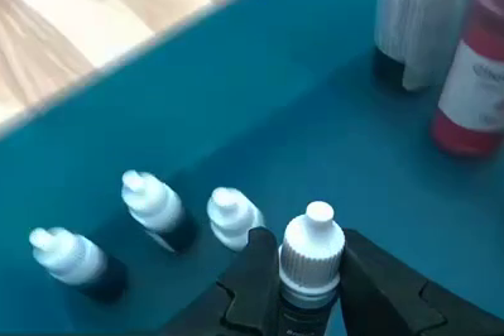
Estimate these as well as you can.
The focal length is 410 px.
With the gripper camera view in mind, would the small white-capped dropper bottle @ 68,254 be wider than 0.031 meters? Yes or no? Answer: No
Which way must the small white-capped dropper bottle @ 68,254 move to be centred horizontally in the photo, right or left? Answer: Right
